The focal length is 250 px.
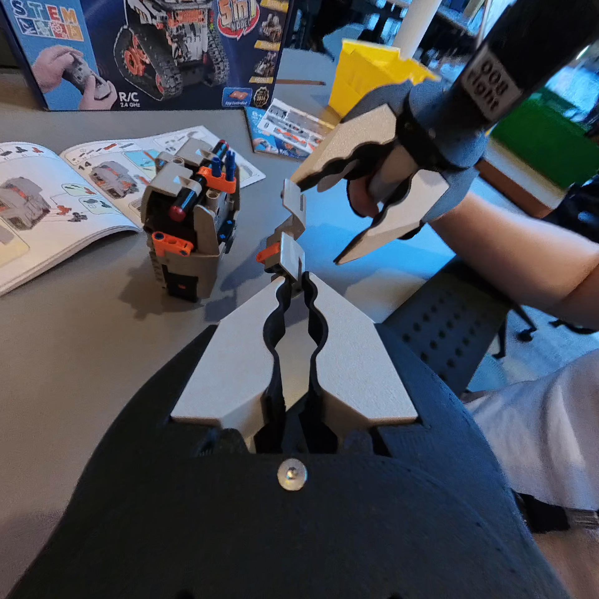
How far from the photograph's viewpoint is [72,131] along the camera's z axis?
0.931ft

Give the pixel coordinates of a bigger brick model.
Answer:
[191, 220]

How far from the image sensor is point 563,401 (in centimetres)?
21.1

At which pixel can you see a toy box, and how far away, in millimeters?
(145,51), 295 millimeters

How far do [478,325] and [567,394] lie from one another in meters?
0.098

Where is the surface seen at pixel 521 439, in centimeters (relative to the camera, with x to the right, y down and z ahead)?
(18.5, 11.6, 20.9)

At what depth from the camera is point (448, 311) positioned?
29.3cm

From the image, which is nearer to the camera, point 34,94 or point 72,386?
point 72,386

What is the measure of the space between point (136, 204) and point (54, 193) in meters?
0.059

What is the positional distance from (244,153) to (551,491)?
1.534 ft

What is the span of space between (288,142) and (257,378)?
437mm

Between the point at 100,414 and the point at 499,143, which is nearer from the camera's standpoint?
the point at 100,414

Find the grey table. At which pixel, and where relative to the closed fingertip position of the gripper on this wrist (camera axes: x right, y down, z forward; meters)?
[77, 350], offset (-0.158, 0.051, 0.027)

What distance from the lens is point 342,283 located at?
0.962 ft

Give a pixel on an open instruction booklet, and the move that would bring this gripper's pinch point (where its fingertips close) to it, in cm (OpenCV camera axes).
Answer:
(65, 201), offset (-19.8, -6.9, 6.1)

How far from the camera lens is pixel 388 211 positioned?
0.547 feet

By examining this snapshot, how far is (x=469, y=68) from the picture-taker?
0.175 m

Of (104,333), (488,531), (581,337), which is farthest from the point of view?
(581,337)

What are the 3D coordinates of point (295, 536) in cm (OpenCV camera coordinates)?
(-0.1, 4.0, 4.2)

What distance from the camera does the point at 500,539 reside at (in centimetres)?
4.5

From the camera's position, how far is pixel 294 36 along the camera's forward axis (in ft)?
6.562
